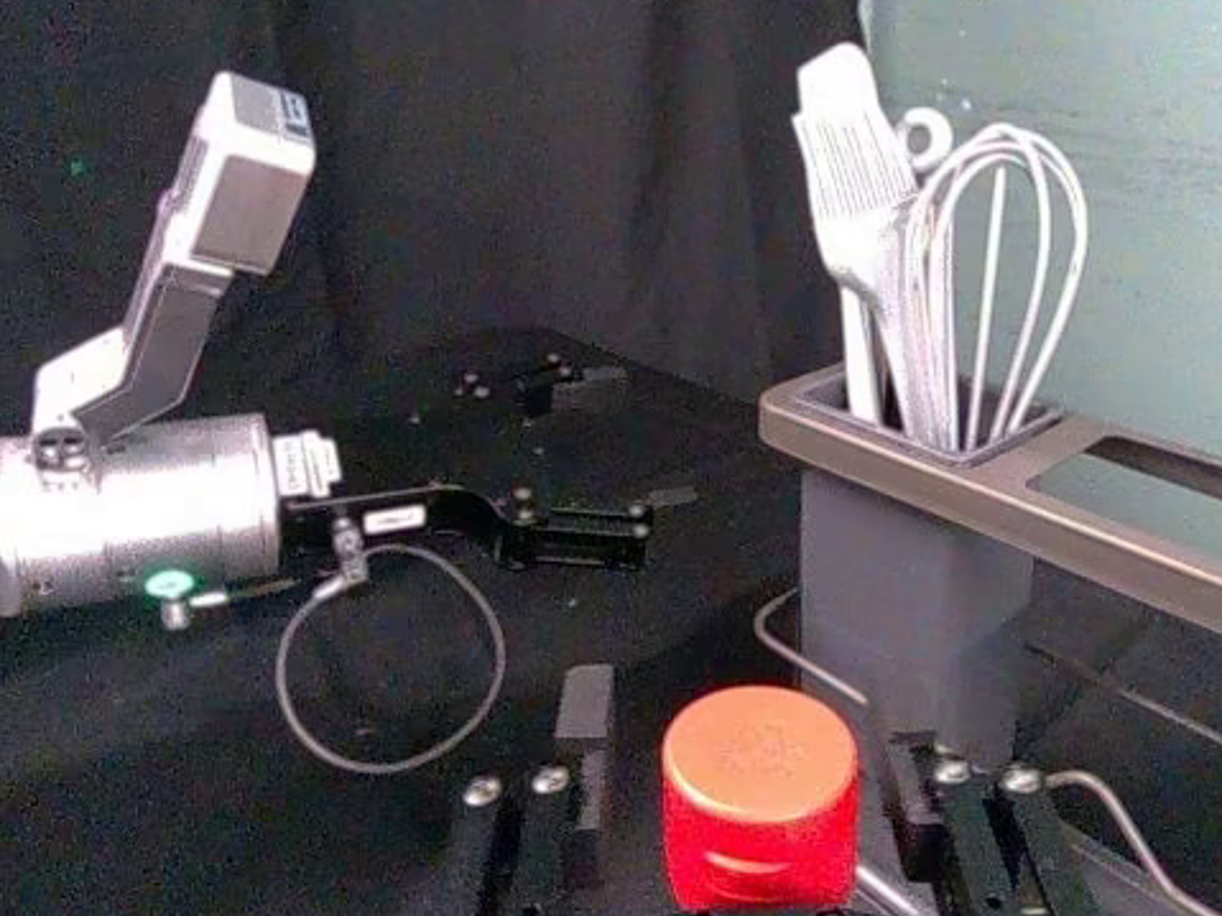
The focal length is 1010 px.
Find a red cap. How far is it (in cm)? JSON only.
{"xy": [758, 792], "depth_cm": 14.6}
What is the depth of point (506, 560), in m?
0.365
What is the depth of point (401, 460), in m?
0.368
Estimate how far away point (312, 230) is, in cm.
75.6
